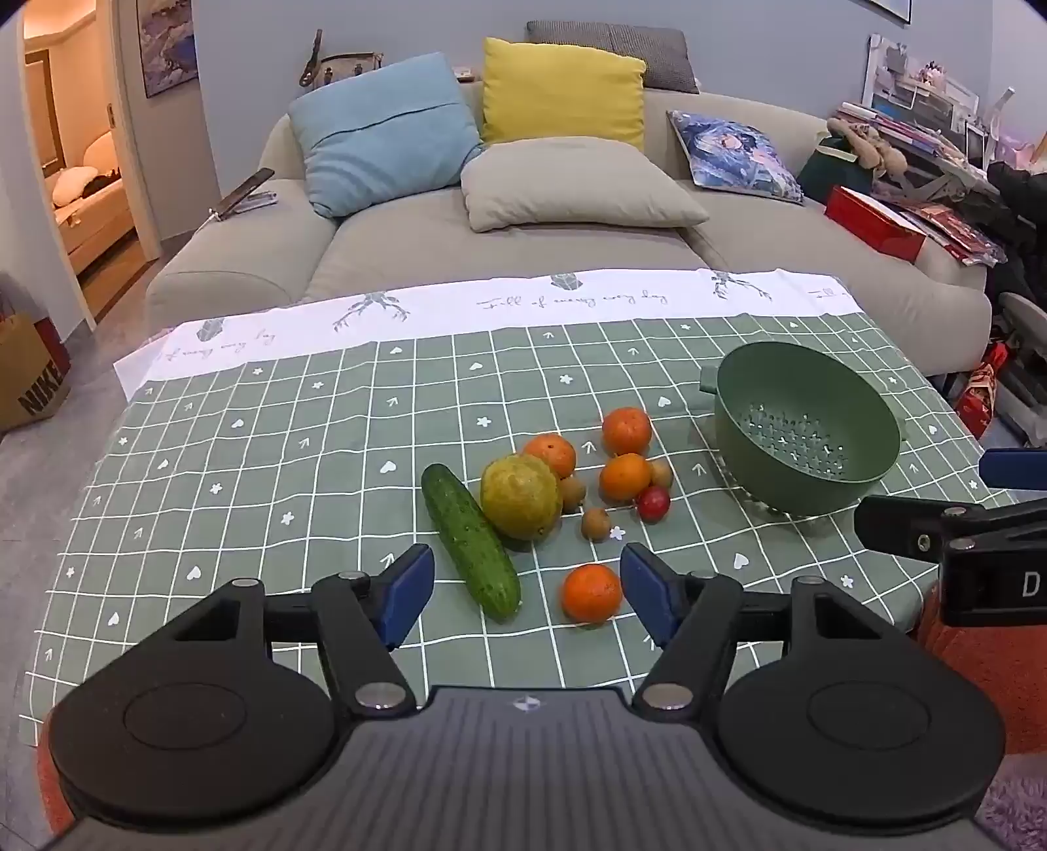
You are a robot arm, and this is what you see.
Would a person carrying the empty green colander near x=807, y=428 over to the large yellow-green fruit near x=520, y=495 have to move it toward the right or the left side of the photo?
Answer: left
To bring the cucumber near x=470, y=541 to the empty green colander near x=807, y=428, should the robot move it toward the left or the right side of the image?
Answer: right
Is the cucumber near x=470, y=541 too wide to be grasped by fingers that can open only to 3 inches? Return a boolean.
Answer: False
